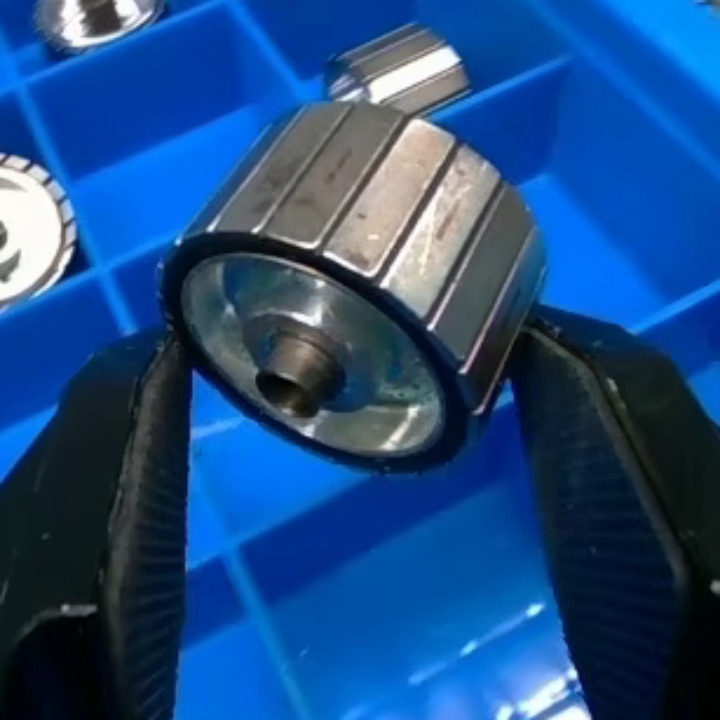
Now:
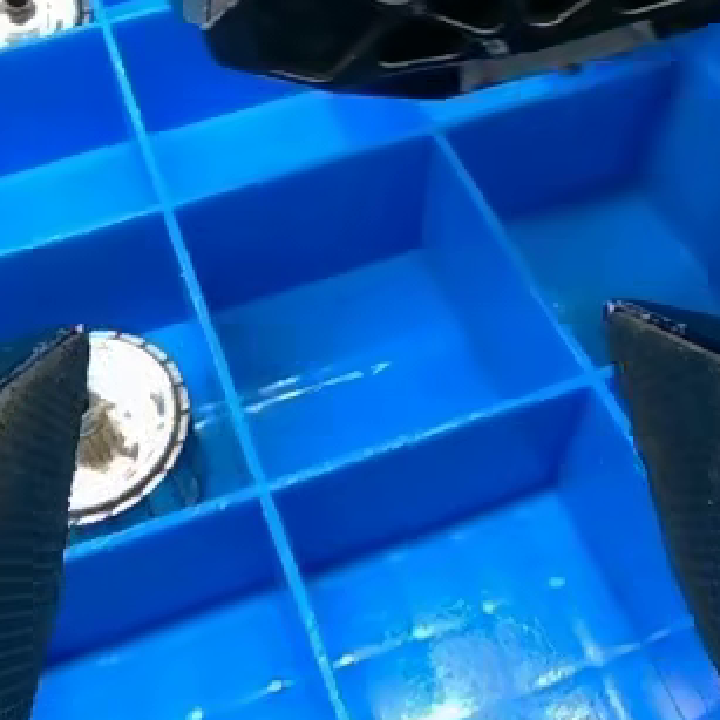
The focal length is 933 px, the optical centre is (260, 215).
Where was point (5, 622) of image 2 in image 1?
on the gripper
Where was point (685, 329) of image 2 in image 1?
on the gripper
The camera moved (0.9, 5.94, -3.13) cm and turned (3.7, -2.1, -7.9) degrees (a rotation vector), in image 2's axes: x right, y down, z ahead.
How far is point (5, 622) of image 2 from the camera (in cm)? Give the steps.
Same point in image 1: it moves with the camera, so can't triangulate
Depth ≈ 7.5 cm
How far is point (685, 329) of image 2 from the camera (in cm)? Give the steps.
Same point in image 1: it moves with the camera, so can't triangulate
Depth ≈ 8.9 cm
